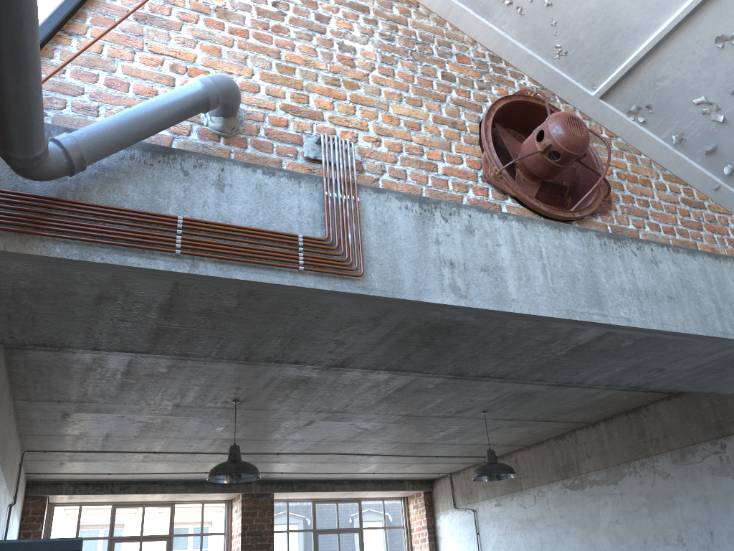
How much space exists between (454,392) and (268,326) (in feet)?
12.0

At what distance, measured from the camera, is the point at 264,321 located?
337 cm

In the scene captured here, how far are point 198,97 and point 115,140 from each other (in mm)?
468

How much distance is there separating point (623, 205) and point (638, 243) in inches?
16.1

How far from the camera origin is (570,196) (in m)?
4.72

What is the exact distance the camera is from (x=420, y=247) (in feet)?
11.3

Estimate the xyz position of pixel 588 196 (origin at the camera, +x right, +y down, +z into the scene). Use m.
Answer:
(1.56, -0.55, 4.47)

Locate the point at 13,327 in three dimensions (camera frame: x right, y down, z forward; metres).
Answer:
(-1.79, 0.26, 3.21)

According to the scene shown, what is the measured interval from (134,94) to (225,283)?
1141mm

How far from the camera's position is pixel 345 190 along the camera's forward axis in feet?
11.0

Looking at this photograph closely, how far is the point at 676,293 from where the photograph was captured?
4.16 metres

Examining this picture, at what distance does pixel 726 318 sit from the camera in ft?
14.0

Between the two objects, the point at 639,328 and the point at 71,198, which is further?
the point at 639,328

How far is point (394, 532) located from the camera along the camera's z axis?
39.9ft

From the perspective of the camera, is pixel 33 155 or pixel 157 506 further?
pixel 157 506

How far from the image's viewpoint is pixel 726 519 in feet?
21.6

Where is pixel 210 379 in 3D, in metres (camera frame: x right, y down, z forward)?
(-1.40, 0.92, 5.68)

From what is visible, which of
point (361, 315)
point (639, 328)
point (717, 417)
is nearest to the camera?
point (361, 315)

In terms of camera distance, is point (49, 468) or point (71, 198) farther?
point (49, 468)

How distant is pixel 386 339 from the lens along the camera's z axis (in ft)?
12.3

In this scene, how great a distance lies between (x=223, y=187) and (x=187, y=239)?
1.21 ft

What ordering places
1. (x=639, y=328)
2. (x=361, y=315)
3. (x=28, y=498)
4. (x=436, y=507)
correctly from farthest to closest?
(x=436, y=507), (x=28, y=498), (x=639, y=328), (x=361, y=315)

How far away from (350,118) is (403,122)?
1.22 ft
